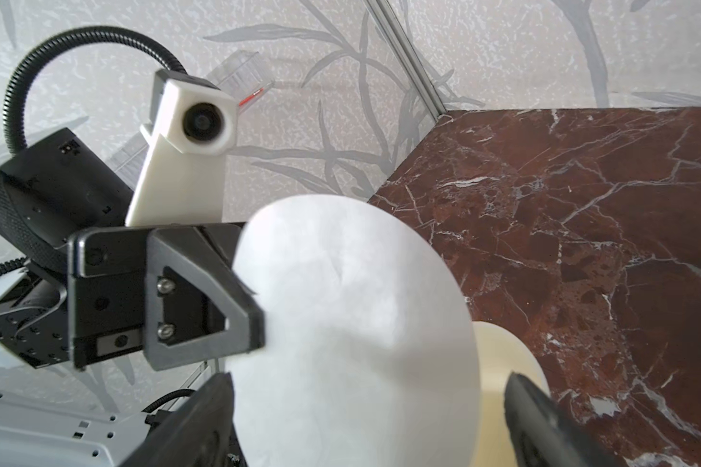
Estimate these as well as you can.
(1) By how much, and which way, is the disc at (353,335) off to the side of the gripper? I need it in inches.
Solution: 0.2 inches to the left
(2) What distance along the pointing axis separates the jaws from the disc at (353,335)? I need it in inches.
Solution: 0.9 inches
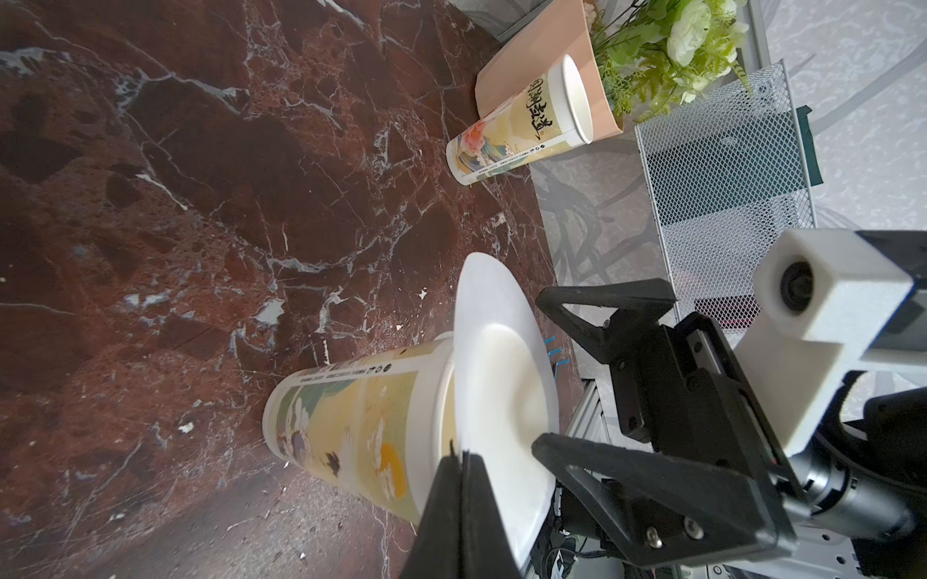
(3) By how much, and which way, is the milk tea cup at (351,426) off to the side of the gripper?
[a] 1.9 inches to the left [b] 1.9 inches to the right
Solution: a
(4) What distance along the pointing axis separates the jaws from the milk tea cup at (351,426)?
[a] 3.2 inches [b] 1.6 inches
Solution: b
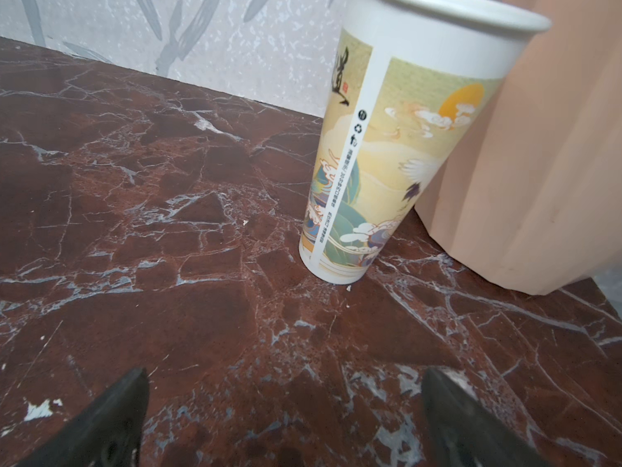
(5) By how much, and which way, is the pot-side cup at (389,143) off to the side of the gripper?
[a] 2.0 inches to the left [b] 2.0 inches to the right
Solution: b
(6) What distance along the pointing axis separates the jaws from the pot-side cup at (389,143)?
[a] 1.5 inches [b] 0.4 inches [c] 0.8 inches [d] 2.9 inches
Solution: d
